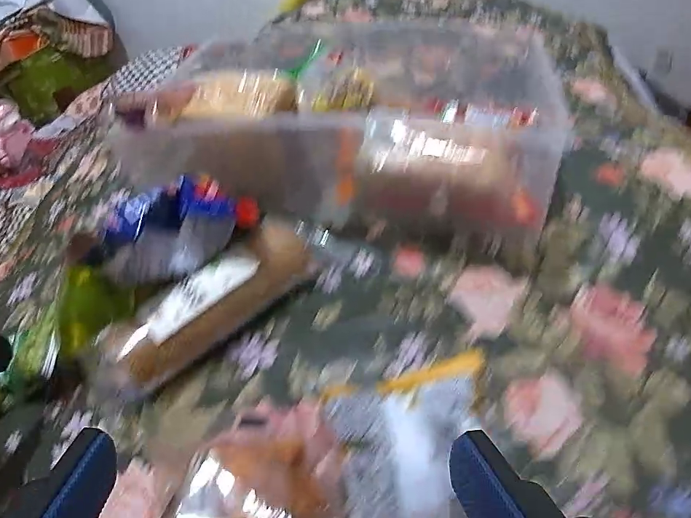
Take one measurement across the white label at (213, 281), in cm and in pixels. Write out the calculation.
Real size: about 5.9 cm
Opposite edges: (148, 330), (249, 255)
Size in pixels = sqrt((249 - 148)^2 + (330 - 255)^2) = 126 px
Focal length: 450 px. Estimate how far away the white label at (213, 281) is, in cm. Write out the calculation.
Depth = focal length * real size / size in pixels = 450 * 5.9 / 126 = 21.1 cm
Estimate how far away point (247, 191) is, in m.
0.26
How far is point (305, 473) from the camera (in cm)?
14.6
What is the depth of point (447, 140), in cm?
18.2
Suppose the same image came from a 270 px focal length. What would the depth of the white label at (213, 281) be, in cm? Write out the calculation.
Depth = focal length * real size / size in pixels = 270 * 5.9 / 126 = 12.6 cm
